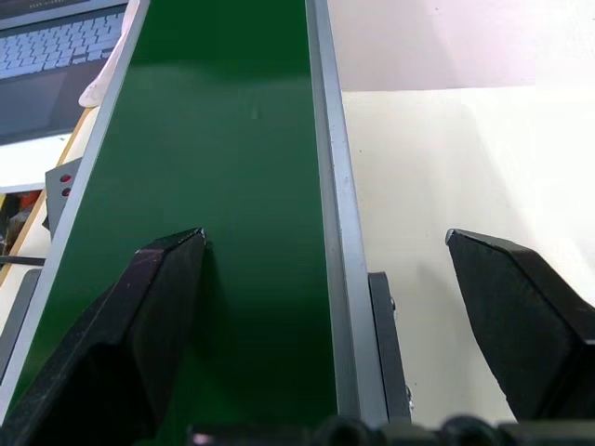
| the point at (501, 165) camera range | 19.0 cm |
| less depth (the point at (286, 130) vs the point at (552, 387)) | The point at (552, 387) |
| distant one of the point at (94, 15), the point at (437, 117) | The point at (94, 15) |
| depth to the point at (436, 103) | 22.2 cm |
